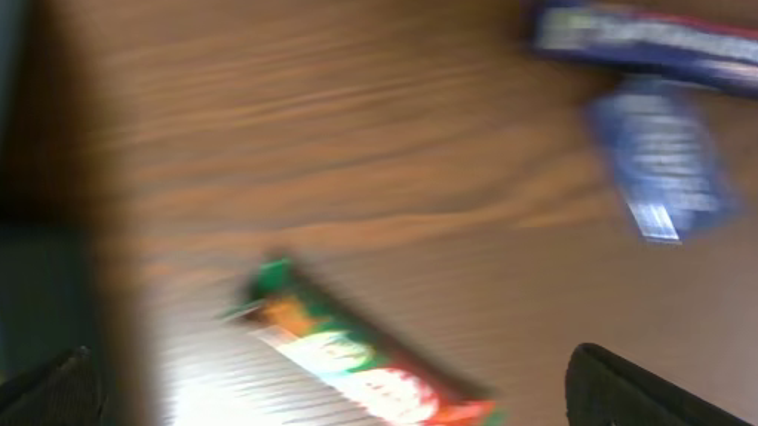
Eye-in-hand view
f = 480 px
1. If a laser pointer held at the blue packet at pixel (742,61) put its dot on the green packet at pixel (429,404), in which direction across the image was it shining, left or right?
Left.
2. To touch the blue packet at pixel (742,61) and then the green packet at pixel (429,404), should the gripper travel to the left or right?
Left.
